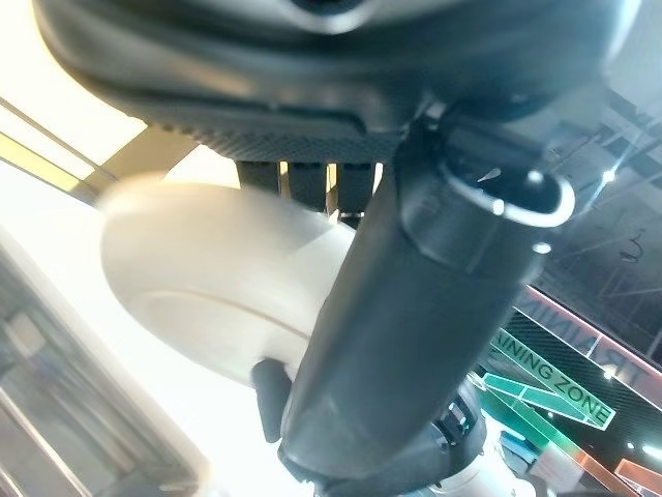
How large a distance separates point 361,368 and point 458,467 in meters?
0.19

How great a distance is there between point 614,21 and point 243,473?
0.33 m

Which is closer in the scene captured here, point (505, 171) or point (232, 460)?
point (505, 171)

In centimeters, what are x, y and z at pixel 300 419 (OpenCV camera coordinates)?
(-1.1, 4.0, 8.2)

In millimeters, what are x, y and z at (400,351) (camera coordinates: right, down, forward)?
(11, 17, 62)

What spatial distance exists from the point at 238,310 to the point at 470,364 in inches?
4.24

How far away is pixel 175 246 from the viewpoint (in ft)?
0.46

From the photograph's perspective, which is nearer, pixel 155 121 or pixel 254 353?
pixel 155 121

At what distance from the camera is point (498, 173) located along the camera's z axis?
5.3cm

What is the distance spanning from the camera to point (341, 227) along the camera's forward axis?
0.13 meters

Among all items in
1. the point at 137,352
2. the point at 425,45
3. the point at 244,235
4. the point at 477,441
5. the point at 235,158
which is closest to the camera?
the point at 425,45

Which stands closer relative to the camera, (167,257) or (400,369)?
(400,369)

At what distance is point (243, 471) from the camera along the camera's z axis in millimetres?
272

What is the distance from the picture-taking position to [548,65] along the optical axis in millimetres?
45

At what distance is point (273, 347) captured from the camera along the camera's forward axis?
0.15 meters

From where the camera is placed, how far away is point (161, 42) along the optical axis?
44mm

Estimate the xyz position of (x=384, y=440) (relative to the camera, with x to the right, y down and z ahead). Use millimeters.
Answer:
(10, 42, 76)

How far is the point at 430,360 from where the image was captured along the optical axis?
2.42 inches

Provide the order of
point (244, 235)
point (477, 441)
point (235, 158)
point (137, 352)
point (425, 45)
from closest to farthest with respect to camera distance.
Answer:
point (425, 45)
point (235, 158)
point (244, 235)
point (477, 441)
point (137, 352)

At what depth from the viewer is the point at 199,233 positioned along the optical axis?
0.443ft

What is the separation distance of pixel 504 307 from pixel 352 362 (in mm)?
31

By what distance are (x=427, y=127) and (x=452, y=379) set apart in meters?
0.05

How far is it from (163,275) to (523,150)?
146mm
